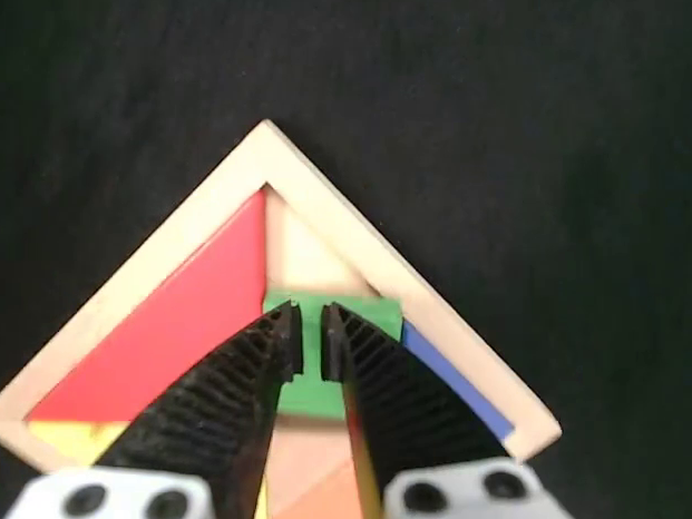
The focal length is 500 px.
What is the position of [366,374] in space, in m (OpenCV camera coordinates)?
(0.004, 0.024, 0.106)

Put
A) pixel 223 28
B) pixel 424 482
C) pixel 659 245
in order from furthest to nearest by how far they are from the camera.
pixel 659 245, pixel 223 28, pixel 424 482

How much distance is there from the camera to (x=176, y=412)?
93 millimetres

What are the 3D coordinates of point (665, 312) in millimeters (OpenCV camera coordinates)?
(91, 15, 147)

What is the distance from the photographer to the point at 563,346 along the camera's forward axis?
0.150 meters

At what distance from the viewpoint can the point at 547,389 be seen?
0.154 metres

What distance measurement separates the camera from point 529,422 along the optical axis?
0.152 meters

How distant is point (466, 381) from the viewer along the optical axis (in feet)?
0.485

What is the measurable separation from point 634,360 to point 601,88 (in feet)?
0.261

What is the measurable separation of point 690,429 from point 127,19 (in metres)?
0.198

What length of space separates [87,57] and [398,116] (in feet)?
0.251

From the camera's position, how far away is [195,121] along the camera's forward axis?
12.6 centimetres

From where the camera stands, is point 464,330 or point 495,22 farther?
point 464,330

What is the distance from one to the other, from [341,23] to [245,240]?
0.190ft

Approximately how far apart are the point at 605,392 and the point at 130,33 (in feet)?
0.537

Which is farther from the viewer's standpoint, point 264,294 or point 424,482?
point 264,294

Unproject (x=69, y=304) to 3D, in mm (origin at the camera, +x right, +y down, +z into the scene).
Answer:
(-77, 13, 141)

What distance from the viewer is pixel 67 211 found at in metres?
0.132

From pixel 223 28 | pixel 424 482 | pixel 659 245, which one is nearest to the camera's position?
pixel 424 482

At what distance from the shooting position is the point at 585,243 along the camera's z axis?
0.458 feet

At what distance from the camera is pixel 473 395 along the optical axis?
148 mm

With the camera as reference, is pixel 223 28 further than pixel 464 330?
No
